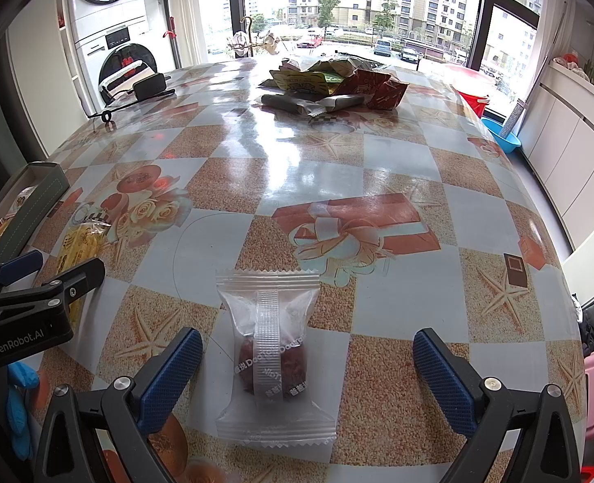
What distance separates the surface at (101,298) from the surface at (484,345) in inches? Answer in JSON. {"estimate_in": 9.1}
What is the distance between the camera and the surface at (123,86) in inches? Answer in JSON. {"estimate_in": 31.7}
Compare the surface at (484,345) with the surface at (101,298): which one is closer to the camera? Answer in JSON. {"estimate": "surface at (484,345)"}
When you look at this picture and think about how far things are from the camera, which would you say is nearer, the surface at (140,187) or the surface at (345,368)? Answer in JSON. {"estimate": "surface at (345,368)"}
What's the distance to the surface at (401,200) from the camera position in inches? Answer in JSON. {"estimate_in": 6.5}
